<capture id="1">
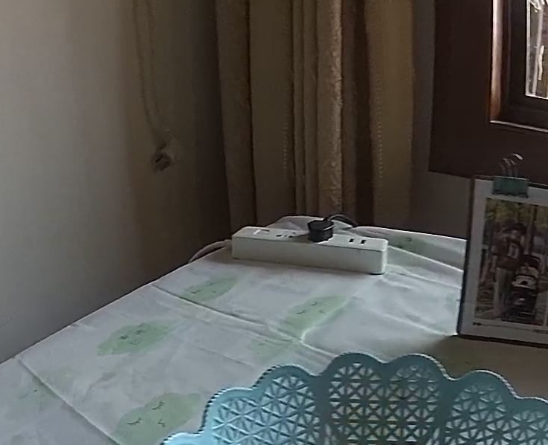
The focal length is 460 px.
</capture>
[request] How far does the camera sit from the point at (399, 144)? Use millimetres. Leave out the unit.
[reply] 808
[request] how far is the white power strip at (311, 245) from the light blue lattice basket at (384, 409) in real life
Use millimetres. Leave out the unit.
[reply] 300
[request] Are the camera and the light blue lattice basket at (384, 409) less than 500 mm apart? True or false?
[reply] True.
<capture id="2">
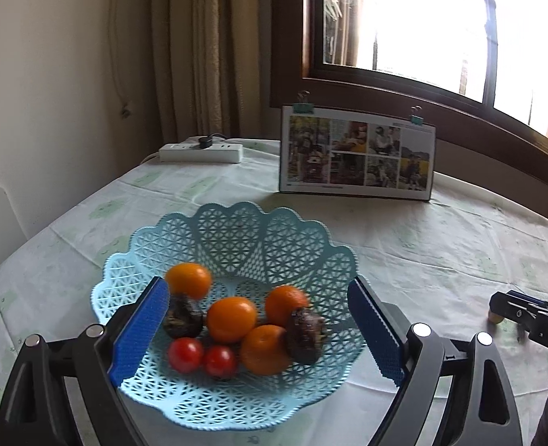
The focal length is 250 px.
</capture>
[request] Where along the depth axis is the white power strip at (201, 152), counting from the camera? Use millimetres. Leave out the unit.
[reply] 494
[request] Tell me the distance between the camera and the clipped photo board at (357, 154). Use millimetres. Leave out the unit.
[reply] 388
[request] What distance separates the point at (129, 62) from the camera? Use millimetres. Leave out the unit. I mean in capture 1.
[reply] 760
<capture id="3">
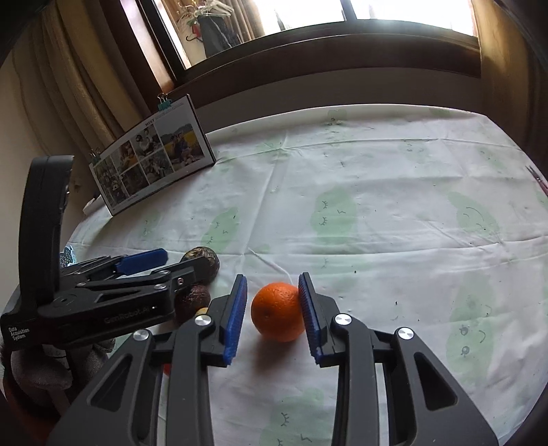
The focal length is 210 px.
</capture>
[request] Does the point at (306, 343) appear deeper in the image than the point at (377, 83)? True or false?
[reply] False.
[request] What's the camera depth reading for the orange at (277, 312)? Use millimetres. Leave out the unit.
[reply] 113
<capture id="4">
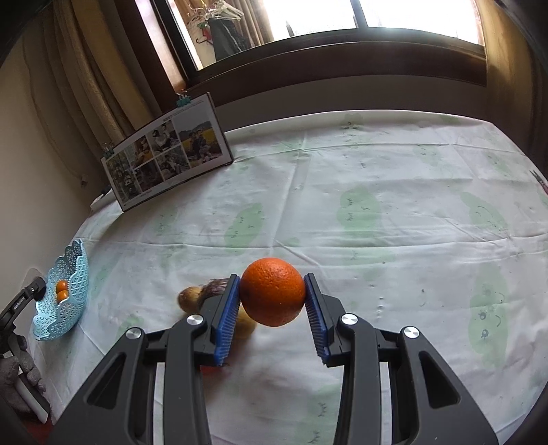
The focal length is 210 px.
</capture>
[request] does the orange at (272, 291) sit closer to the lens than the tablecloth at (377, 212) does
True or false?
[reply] True.
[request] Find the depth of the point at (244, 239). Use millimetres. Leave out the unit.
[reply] 222
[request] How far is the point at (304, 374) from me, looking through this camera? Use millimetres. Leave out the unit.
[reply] 114
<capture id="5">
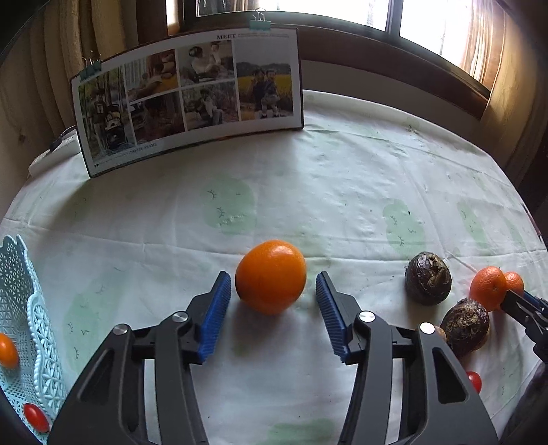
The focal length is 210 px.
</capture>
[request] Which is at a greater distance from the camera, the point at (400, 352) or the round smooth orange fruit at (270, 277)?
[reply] round smooth orange fruit at (270, 277)
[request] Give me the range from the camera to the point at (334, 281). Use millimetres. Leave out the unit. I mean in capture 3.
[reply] 152
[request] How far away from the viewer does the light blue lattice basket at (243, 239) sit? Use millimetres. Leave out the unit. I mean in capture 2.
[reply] 266
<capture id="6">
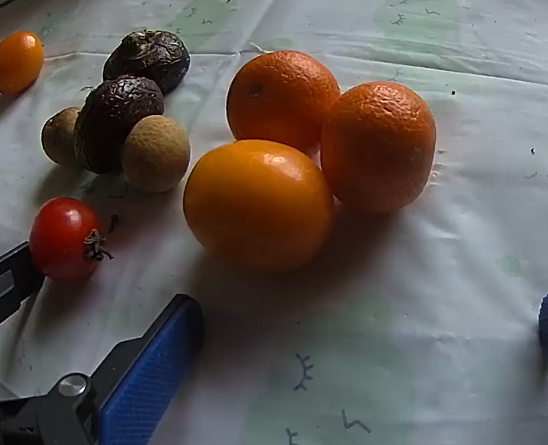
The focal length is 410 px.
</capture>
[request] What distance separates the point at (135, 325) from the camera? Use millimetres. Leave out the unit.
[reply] 128
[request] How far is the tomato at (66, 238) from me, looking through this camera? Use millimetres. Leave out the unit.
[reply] 124
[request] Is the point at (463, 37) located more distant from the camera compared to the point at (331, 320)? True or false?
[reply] True.
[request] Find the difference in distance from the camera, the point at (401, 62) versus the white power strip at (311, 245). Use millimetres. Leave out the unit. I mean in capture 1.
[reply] 230
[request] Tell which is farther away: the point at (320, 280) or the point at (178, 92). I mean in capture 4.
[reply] point at (178, 92)
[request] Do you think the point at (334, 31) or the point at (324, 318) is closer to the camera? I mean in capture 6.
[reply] point at (324, 318)
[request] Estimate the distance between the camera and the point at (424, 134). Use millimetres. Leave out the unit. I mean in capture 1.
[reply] 862
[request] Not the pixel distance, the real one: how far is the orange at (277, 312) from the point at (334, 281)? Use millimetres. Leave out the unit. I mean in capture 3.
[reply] 60
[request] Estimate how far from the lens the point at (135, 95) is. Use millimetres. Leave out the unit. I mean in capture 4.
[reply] 596
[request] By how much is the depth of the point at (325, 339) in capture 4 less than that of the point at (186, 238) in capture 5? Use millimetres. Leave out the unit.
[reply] 76
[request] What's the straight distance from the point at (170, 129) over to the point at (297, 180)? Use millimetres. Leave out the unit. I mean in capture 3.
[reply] 263
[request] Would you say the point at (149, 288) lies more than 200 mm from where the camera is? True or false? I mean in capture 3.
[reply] False.
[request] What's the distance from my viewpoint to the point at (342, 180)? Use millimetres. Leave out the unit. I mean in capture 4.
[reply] 238
